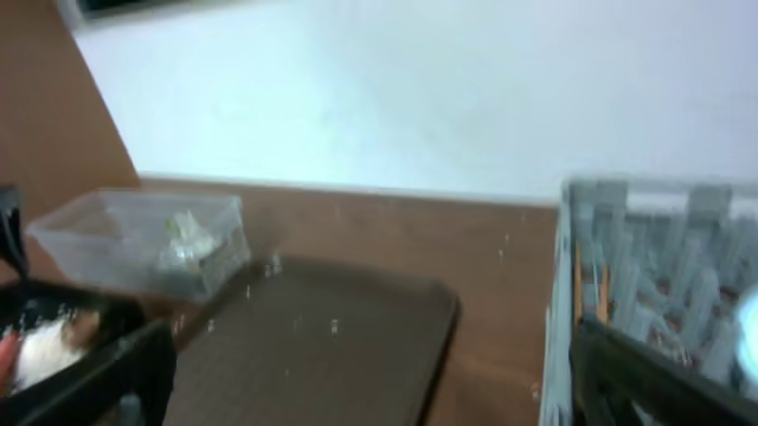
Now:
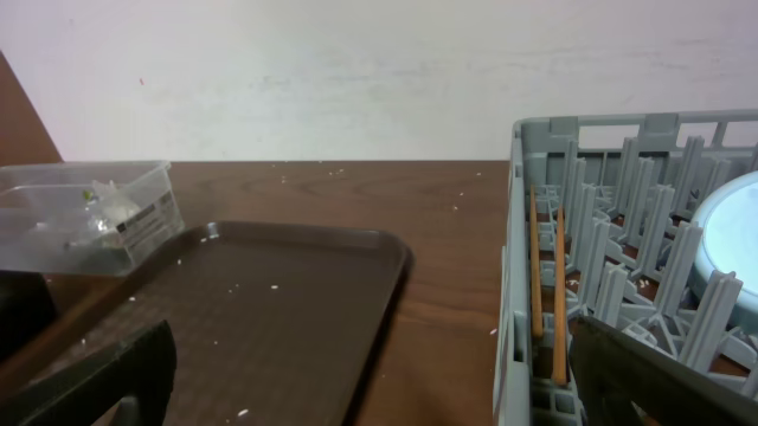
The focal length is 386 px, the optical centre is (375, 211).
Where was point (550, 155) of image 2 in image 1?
[597, 216]
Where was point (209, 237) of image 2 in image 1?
[273, 271]
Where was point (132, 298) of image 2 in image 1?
[210, 325]
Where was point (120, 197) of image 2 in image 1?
[203, 233]
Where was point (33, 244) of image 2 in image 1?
[127, 267]
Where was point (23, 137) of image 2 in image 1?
[105, 153]
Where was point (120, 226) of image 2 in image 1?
[201, 261]
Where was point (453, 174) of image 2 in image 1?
[499, 218]
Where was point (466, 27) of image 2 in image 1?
[520, 83]
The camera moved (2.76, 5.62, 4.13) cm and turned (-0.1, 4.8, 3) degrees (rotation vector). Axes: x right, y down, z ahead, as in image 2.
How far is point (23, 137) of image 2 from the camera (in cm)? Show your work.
In image 1: (105, 153)
Lens distortion: small
With the camera's turn undone = (105, 153) rotated by (0.1, -4.8, -3) degrees = (51, 164)
Parallax in x = 51 - 23 = 28 px
Pixels from centre = 51 - 375 = -324 px
Depth = (focal length * move right - pixels from centre * move ahead) / parallax = (386 * 2.76 - (-324) * 4.13) / 28 = (1065.36 - (-1338.12)) / 28 = 2403.48 / 28 = 85.8 cm
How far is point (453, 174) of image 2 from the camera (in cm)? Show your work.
In image 1: (499, 218)
Lens distortion: small
With the camera's turn undone = (499, 218) rotated by (0.1, -4.8, -3) degrees = (464, 212)
Parallax in y = 212 - 174 = 38 px
Pixels from centre = 212 - 211 = 1 px
Depth = (focal length * move down - pixels from centre * move ahead) / parallax = (386 * 5.62 - 1 * 4.13) / 38 = (2169.32 - 4.13) / 38 = 2165.19 / 38 = 57.0 cm
